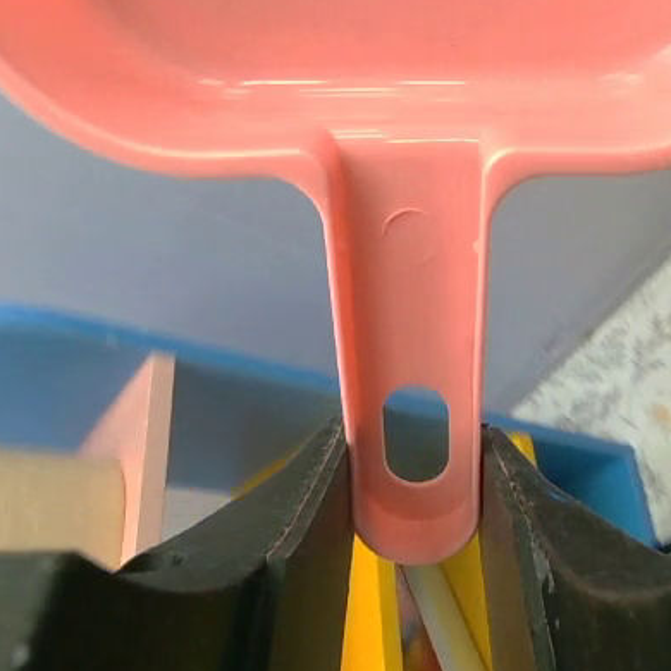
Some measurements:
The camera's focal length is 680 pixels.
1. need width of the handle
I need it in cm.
2.6 centimeters
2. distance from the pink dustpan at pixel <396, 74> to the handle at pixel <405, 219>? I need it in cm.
3.3 centimeters
